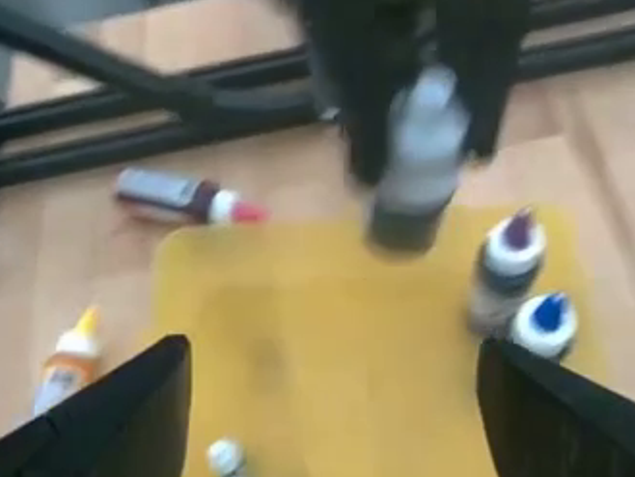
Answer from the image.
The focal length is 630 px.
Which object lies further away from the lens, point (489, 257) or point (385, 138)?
Point (489, 257)

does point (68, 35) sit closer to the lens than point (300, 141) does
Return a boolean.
True

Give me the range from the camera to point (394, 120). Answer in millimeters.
113 millimetres

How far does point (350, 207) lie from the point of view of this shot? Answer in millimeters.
481 millimetres

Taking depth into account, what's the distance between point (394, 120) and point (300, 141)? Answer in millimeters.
412 millimetres

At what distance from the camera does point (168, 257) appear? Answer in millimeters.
461 millimetres

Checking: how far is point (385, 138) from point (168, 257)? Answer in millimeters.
369 millimetres

